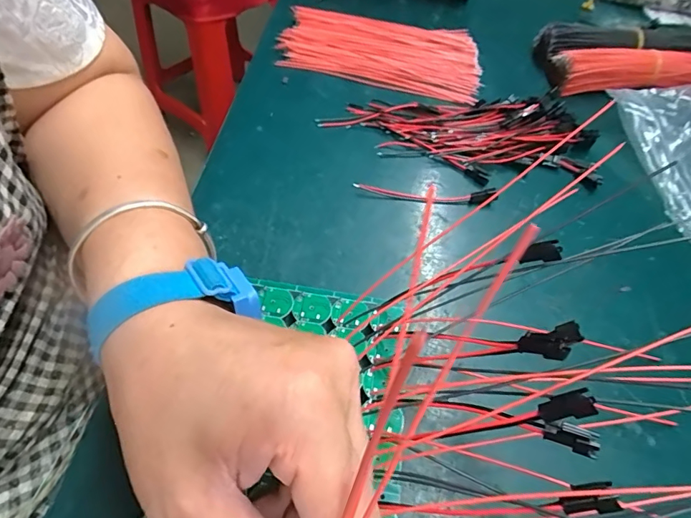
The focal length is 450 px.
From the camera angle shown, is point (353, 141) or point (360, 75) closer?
point (353, 141)

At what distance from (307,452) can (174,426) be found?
42 millimetres

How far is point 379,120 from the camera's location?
374mm

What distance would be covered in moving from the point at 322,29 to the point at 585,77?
25.5 cm

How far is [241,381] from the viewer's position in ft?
0.432

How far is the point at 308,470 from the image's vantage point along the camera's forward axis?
0.412 feet

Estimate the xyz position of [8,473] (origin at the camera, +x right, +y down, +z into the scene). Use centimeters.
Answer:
(-18.4, 11.7, 24.6)

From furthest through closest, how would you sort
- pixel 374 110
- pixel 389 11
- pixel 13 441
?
pixel 389 11, pixel 374 110, pixel 13 441

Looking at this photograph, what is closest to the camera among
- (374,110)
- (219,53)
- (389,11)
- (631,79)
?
(374,110)

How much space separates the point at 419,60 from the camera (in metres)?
0.429

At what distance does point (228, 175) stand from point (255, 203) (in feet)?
0.112

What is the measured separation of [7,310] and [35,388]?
2.58 inches

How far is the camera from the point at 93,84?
25.8cm

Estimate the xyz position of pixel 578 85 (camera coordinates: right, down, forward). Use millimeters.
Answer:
(222, -166, 429)

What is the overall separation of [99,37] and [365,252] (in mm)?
201

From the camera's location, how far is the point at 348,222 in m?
0.308

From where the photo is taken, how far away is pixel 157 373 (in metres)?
0.143

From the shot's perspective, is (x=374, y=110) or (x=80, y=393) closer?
(x=80, y=393)

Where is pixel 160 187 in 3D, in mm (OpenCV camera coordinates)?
(-96, -37, 233)

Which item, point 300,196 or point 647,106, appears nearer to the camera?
point 300,196

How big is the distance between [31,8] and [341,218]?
0.197 meters

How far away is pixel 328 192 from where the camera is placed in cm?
32.1

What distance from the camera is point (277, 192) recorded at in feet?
1.041
